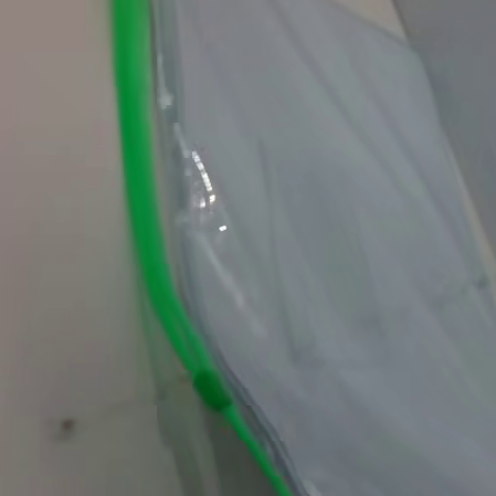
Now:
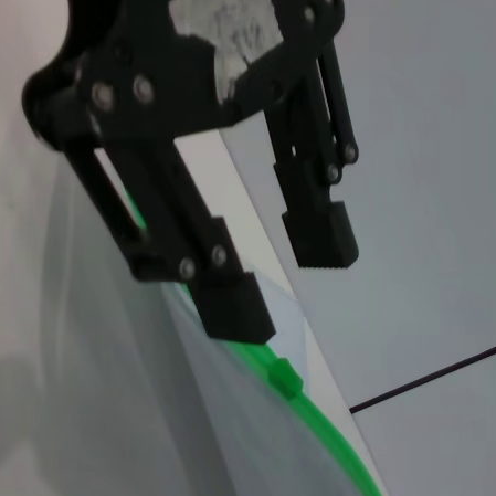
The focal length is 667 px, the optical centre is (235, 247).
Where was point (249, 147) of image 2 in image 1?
out of view
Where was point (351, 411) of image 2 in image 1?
out of view
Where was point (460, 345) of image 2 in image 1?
out of view
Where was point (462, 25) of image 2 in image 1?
out of view
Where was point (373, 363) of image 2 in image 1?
out of view
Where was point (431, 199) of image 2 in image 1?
out of view
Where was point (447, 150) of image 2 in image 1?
out of view
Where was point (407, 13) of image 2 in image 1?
out of view
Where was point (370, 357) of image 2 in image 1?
out of view
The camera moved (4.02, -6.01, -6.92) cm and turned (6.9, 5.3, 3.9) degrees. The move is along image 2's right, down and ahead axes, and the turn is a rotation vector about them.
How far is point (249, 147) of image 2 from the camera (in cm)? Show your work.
Same point in image 1: out of view, so can't triangulate
Estimated depth ≈ 52.2 cm
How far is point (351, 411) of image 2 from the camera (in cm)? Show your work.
Same point in image 1: out of view, so can't triangulate
Estimated depth ≈ 47.2 cm
